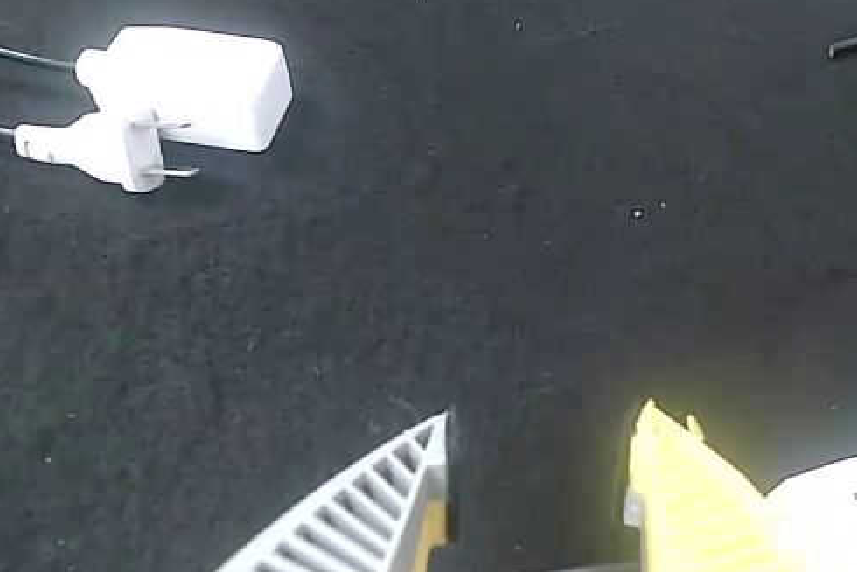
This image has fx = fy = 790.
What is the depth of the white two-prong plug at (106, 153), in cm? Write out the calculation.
Actual span ≈ 1.9 cm
Opposite edges: (106, 112), (106, 181)
Span in pixels = 181 − 112 = 69 px
Depth = focal length × actual span / span in pixels = 790 × 1.9 / 69 = 21.8 cm
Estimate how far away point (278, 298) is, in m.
0.208
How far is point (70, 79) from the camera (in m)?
0.248
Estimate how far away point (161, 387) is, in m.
0.192
